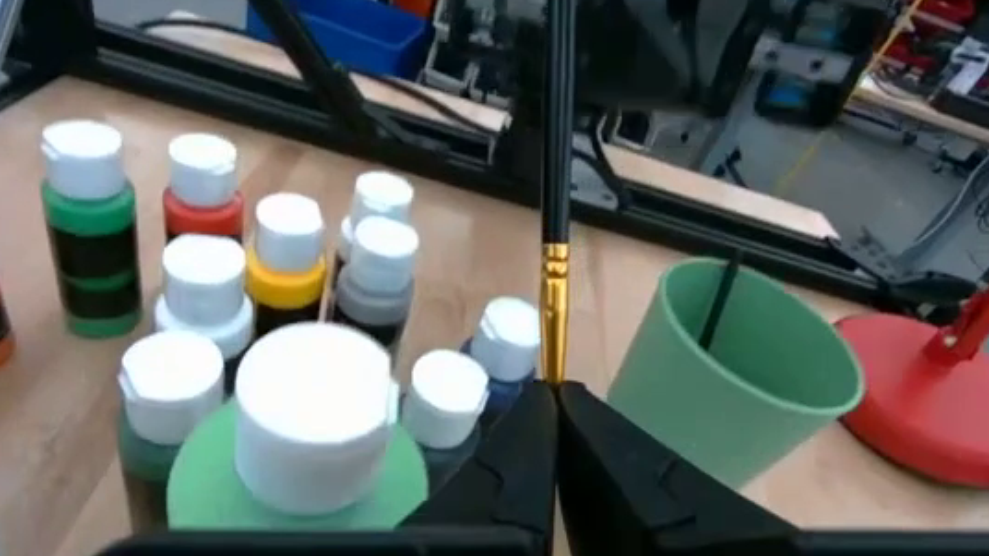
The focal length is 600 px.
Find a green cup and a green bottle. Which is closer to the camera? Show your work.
Green cup: at (733, 401), depth ≈ 20.7 cm
Green bottle: at (89, 196), depth ≈ 23.7 cm
Compare the depths: 20.7 < 23.7
Closer to the camera: green cup
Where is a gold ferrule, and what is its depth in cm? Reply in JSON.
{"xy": [556, 252], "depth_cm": 11.1}
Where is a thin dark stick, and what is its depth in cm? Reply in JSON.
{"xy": [724, 281], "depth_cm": 26.3}
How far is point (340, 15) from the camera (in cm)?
209.9
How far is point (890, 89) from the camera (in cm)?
198.9
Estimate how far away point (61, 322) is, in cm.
28.3
